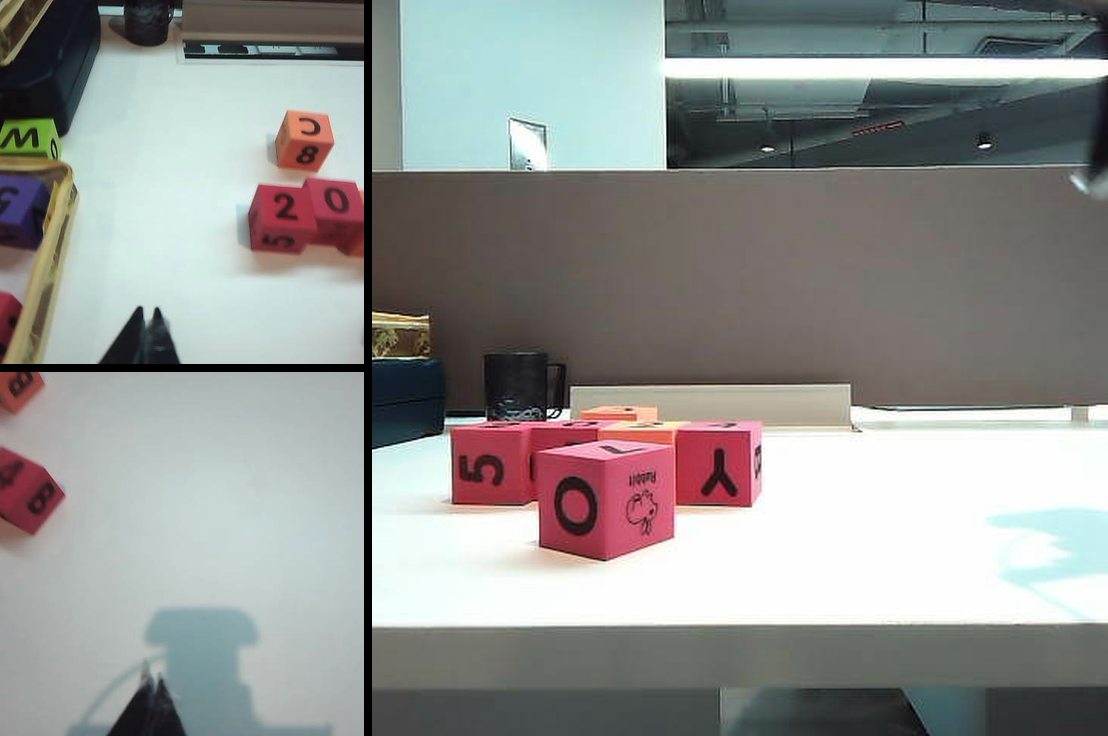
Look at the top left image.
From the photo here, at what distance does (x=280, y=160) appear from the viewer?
16.73 inches

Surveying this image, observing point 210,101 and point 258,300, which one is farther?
point 210,101

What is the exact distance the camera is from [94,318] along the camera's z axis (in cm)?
30.4

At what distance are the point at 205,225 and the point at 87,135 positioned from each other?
19.9 centimetres

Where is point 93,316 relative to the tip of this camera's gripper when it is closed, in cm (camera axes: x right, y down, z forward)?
(-6.8, 8.1, 21.0)

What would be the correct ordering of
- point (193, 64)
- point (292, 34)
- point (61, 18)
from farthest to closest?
point (292, 34), point (193, 64), point (61, 18)

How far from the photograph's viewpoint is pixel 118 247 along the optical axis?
34.9cm

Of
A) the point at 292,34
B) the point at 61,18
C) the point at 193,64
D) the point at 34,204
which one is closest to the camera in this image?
the point at 34,204

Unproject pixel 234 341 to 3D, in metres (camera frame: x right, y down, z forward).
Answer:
(0.046, 0.138, 0.299)

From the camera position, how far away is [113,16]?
654 millimetres

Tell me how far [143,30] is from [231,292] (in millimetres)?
448

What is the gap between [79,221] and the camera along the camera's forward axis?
14.40 inches

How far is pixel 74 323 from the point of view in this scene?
300mm

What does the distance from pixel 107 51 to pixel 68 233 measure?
351 millimetres

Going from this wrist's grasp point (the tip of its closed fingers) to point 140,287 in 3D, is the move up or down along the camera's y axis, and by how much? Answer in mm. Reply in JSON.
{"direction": "down", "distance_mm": 61}

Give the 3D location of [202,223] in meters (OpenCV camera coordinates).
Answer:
(0.022, 0.045, 0.373)

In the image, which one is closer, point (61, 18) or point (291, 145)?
point (291, 145)

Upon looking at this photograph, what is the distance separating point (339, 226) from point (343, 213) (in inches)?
0.52

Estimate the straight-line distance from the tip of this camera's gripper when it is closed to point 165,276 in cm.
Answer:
24.4

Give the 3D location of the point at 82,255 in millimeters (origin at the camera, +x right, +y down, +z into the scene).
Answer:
(-99, 73, 341)

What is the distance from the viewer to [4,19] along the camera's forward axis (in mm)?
365

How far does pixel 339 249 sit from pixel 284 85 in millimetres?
287

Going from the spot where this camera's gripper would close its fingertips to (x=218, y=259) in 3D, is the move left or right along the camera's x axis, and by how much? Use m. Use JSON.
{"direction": "right", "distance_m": 0.046}

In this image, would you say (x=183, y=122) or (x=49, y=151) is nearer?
(x=49, y=151)

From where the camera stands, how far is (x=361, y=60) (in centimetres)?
60.6

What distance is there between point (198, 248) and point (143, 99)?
0.251 metres

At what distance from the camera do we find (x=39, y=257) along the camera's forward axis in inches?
11.32
